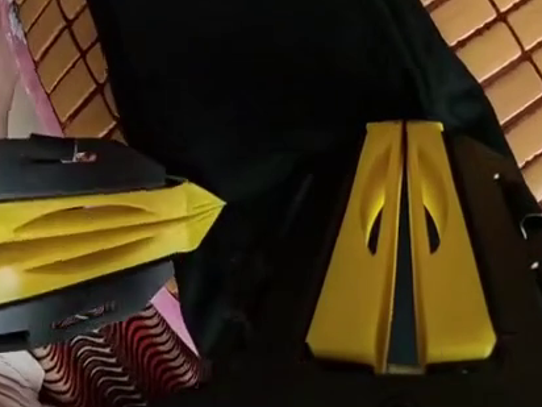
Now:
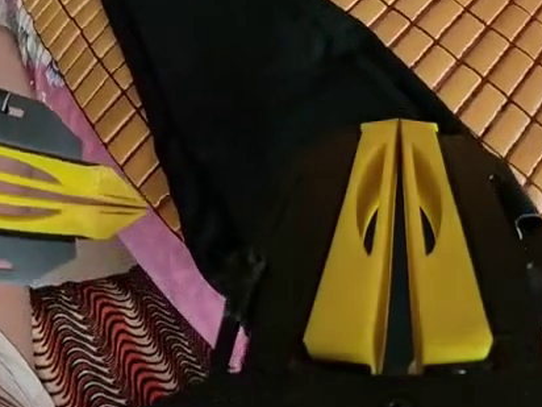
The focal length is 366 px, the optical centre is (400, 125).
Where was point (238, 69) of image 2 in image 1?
[268, 108]
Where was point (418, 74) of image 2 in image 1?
[532, 175]
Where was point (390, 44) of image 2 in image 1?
[508, 119]
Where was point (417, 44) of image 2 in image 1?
out of view
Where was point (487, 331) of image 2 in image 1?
on the gripper
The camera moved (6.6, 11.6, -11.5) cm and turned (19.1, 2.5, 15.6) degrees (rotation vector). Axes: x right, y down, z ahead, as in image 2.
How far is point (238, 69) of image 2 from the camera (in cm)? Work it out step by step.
In image 1: (268, 108)
Lens distortion: too large to triangulate
Estimated depth ≈ 28.5 cm
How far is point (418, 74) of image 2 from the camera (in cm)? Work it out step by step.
In image 1: (532, 175)
Lens distortion: small
With the camera's turn undone = (532, 175) rotated by (-19.1, -2.5, -15.6) degrees = (552, 267)
Parallax in y = 267 - 74 = 193 px
Pixels from centre = 267 - 125 = 142 px
Depth = (focal length · move down - pixels from centre · move ahead) / parallax = (366 · 11.6 - 142 · (-11.5)) / 193 = (4245.6 - (-1633)) / 193 = 5878.6 / 193 = 30.5 cm
